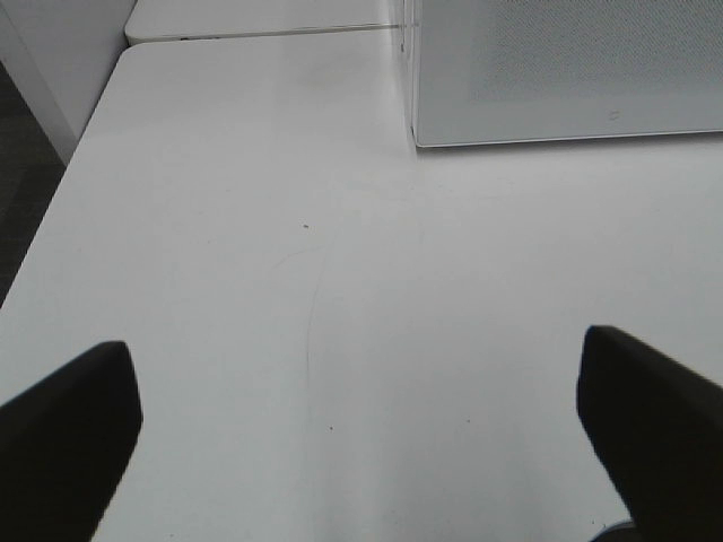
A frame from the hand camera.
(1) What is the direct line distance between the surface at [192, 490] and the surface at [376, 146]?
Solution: 351 mm
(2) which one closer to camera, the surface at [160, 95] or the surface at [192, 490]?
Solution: the surface at [192, 490]
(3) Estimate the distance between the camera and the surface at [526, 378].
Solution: 389 mm
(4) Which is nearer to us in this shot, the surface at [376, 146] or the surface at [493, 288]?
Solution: the surface at [493, 288]
